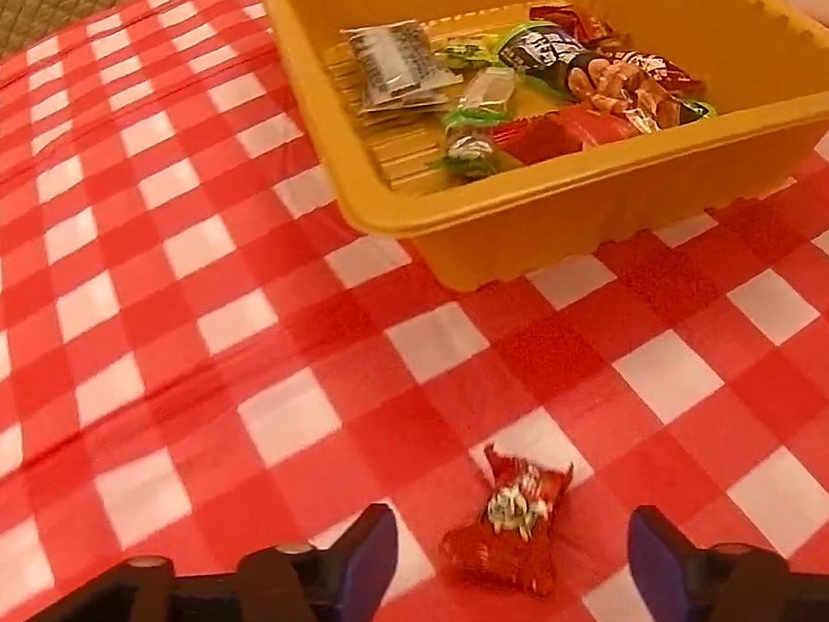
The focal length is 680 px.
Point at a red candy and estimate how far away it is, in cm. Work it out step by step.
Position in the image: (503, 547)
Opposite edges: (492, 582), (526, 460)
Apparent size = √((526 - 492)² + (582 - 460)²) = 127 px
True size ≈ 3.4 cm
Depth = focal length × true size / apparent size = 680 × 3.4 / 127 = 18.2 cm
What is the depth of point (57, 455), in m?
0.196
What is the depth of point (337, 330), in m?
0.228
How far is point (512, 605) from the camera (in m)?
0.174
